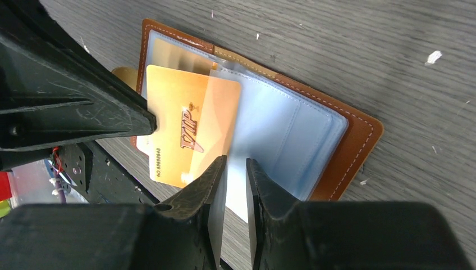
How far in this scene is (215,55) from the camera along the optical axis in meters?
0.144

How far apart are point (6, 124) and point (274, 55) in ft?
0.486

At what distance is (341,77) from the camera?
115mm

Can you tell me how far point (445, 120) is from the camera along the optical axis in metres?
0.097

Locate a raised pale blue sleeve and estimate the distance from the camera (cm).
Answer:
[280,129], 13.0 cm

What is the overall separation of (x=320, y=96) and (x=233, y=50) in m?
0.060

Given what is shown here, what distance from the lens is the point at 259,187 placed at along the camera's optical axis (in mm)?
96

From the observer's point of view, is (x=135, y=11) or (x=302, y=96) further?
(x=135, y=11)

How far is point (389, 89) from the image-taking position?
105 millimetres

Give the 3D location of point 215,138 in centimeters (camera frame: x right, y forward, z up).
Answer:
(-1.5, 15.1, -0.2)

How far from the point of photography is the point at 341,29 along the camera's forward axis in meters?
0.110

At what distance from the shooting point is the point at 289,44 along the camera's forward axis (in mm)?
125

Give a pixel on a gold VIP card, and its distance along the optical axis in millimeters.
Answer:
(179, 129), 153 millimeters

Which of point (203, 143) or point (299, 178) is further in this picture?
point (203, 143)

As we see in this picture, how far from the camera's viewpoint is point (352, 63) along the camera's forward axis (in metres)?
0.111

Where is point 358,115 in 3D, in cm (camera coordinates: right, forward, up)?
(5.5, 11.1, 1.0)

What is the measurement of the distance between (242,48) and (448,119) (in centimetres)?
10.4

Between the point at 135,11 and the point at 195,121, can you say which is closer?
the point at 195,121

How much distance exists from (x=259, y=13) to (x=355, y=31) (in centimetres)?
5.1
